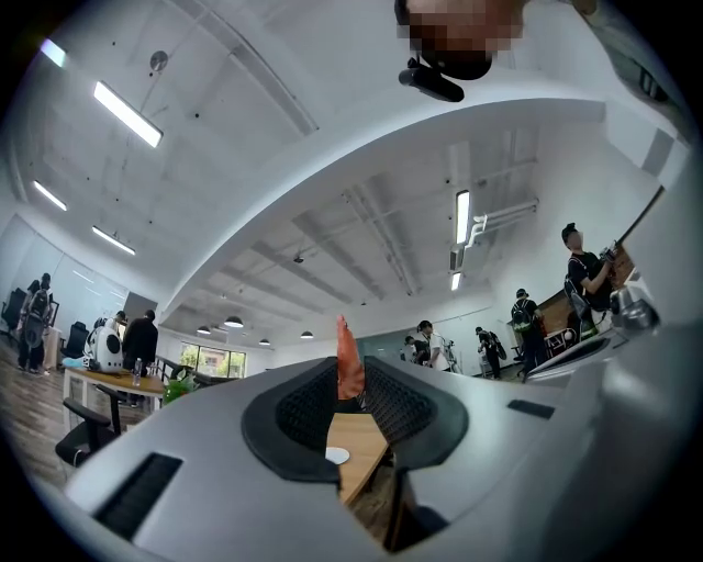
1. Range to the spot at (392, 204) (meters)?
Maybe 2.764 m.
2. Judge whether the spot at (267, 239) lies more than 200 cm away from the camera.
yes
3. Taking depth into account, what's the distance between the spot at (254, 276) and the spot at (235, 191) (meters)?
Close to 2.920 m.
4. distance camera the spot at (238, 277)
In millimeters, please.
It's about 4343 mm away.
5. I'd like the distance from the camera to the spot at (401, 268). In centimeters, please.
Roughly 439.0 cm from the viewpoint.
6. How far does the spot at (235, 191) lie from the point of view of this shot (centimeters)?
It's 231.9 cm away.
